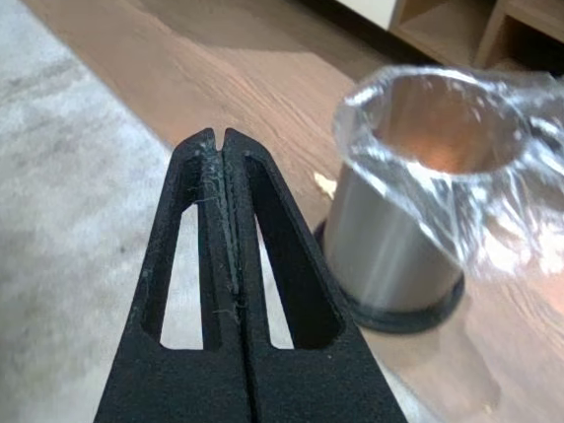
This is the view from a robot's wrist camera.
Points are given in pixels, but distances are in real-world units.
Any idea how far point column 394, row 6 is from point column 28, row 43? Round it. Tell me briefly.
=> Around 0.8 m.
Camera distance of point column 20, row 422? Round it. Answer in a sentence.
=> That's 0.8 m.
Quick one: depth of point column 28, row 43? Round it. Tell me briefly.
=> Close to 1.3 m.
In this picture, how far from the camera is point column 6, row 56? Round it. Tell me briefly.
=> Depth: 1.3 m.
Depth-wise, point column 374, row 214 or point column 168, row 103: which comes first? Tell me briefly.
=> Point column 374, row 214.
